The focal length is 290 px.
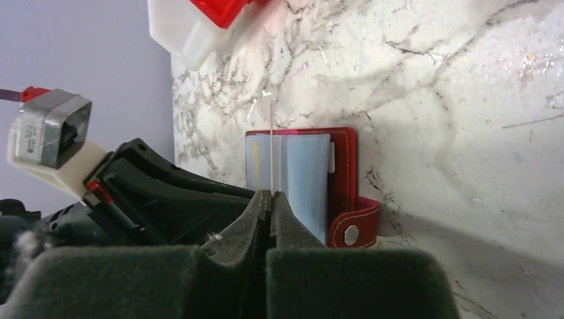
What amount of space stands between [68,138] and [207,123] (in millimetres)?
250

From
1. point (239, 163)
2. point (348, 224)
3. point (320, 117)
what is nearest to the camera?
point (348, 224)

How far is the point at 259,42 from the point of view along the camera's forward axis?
0.893 feet

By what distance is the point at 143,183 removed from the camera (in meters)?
0.217

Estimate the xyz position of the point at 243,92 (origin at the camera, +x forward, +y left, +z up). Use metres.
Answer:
(0.313, 0.044, 0.074)

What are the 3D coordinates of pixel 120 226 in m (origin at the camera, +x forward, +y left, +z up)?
(0.218, 0.124, -0.050)

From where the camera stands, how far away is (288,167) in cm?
22.1

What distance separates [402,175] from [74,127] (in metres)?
0.214

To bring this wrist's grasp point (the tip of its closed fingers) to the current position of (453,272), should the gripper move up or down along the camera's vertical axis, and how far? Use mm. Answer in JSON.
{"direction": "down", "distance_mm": 30}

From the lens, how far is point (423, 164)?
0.136 m

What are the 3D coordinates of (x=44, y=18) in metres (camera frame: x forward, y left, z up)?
(0.575, 0.482, 0.288)

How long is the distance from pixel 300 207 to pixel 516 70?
0.463 ft

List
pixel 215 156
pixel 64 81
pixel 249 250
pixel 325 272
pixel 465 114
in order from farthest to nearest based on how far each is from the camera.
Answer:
pixel 64 81, pixel 215 156, pixel 465 114, pixel 249 250, pixel 325 272

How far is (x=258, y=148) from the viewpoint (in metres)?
0.267

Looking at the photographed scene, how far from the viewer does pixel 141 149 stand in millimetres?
248

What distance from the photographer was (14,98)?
571mm

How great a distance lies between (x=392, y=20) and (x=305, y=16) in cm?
8.1

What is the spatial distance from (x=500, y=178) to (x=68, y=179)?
0.246m

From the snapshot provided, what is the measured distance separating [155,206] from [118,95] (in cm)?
55.1

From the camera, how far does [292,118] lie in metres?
0.232

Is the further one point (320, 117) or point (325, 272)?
point (320, 117)

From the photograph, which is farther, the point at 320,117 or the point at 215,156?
the point at 215,156

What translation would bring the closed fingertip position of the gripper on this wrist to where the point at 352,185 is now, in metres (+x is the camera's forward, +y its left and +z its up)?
(0.021, -0.046, 0.004)

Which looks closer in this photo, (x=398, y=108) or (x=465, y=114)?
(x=465, y=114)

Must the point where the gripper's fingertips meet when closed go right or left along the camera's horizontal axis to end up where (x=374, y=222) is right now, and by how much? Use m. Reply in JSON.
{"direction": "right", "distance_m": 0.054}

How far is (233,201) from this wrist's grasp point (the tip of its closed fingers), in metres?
0.107

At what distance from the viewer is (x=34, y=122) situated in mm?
176
